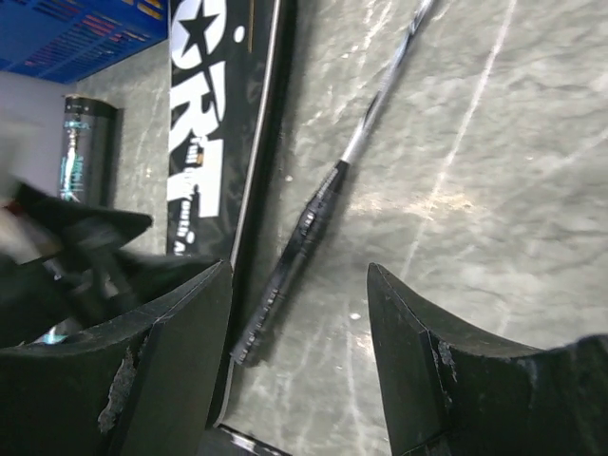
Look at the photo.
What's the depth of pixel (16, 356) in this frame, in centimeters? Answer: 4.3 cm
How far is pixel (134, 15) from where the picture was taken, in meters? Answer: 0.459 m
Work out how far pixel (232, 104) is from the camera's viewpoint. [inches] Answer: 15.4 in
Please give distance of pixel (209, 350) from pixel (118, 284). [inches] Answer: 3.9 in
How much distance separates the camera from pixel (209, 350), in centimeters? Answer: 11.9 cm
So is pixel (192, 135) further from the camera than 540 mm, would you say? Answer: no
